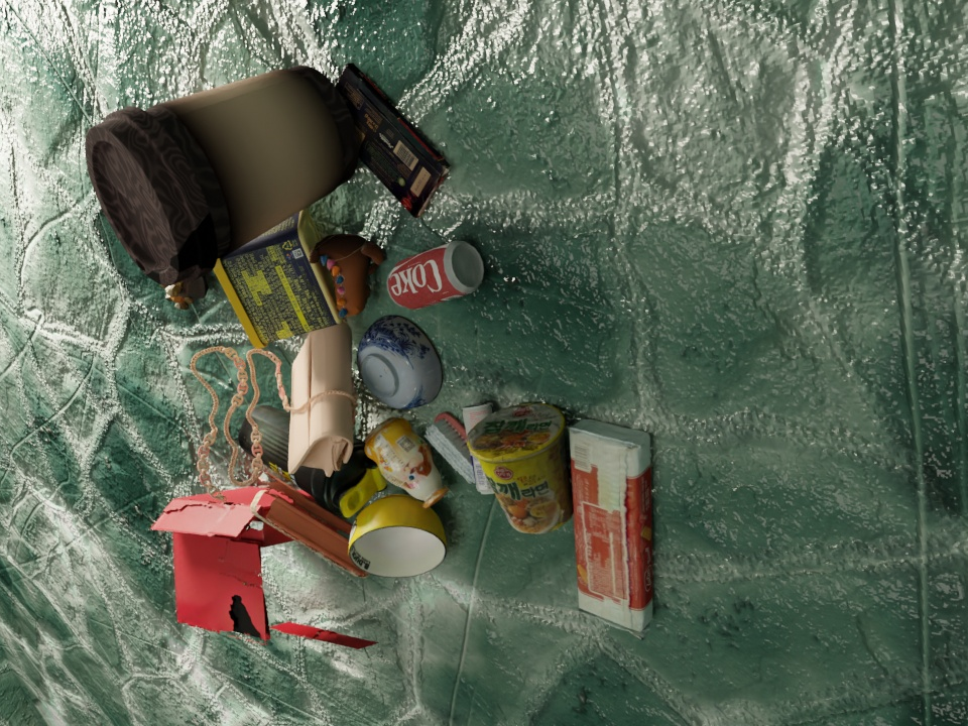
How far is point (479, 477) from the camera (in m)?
0.965
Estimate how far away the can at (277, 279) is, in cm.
102.5
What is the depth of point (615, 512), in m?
0.899
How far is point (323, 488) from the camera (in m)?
1.123
